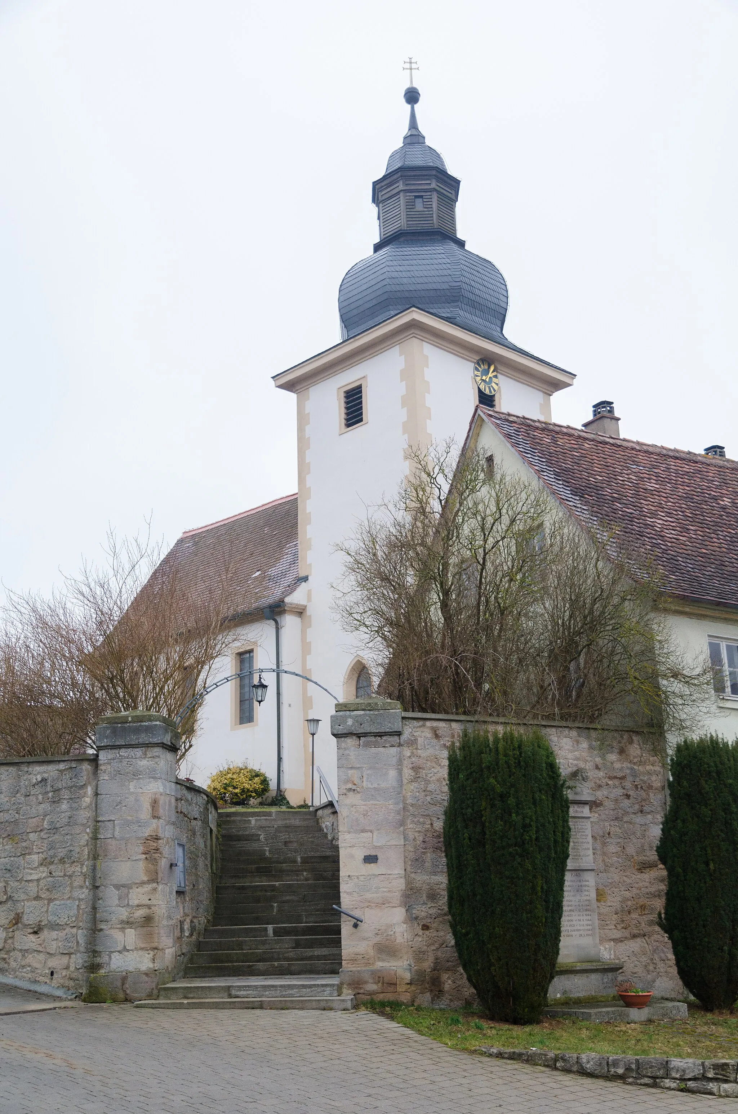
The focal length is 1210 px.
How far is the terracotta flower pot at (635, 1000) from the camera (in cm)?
1157.8
